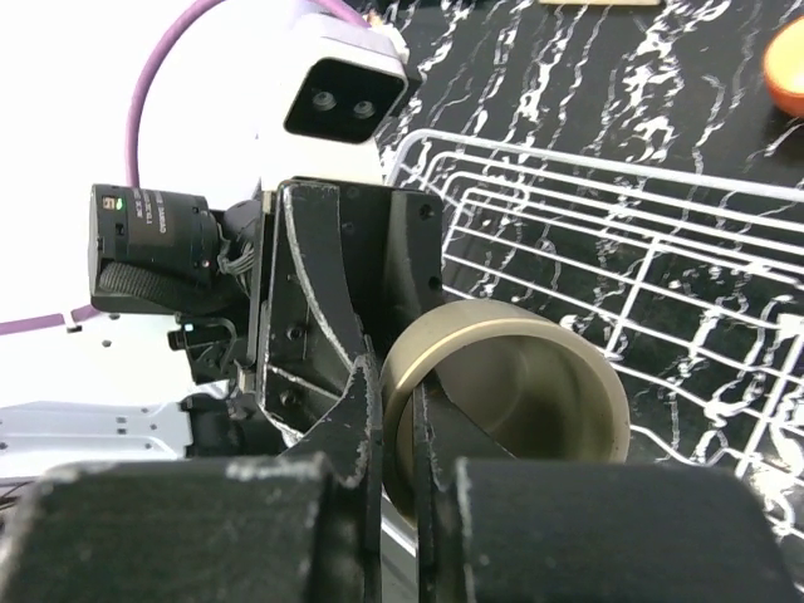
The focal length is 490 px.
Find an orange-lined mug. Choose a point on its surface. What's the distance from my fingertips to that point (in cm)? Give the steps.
Where the fingertips would meet: at (401, 371), depth ≈ 14.9 cm
Orange-lined mug: at (783, 65), depth ≈ 33.5 cm
Forward = object depth − fingertip depth = 33.5 − 14.9 = 18.6 cm
Right of the fingertips ≈ 26.0 cm
Down from the fingertips ≈ -18.5 cm
Straight-line distance = √(forward² + right² + down²) = √(18.6² + 26.0² + (-18.5)²) = 36.9 cm
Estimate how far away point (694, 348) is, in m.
0.38
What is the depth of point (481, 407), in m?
0.16
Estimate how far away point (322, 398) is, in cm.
19.1
